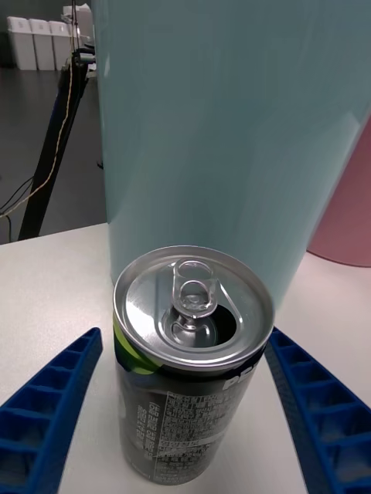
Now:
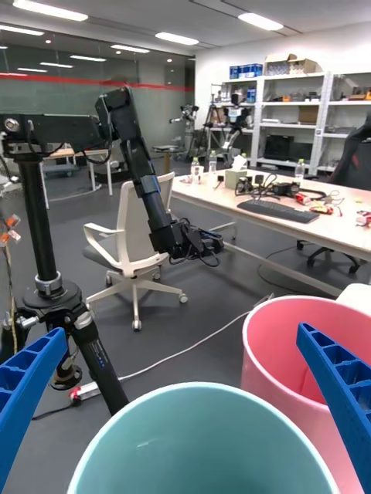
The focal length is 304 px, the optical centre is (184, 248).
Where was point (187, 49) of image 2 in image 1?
out of view
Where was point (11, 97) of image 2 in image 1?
out of view
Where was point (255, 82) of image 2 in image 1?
out of view
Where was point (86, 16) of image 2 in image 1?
out of view
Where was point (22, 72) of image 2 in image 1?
out of view
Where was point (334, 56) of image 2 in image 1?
out of view
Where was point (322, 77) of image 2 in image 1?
out of view
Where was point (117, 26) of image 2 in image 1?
out of view
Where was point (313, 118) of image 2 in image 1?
out of view
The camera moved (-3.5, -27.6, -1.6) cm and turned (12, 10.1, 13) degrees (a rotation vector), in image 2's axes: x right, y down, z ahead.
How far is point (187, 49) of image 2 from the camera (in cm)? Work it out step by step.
Match in image 1: out of view, so can't triangulate
Depth: about 755.5 cm
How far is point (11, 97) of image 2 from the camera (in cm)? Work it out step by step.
Match in image 1: out of view, so can't triangulate
Depth: about 575.9 cm
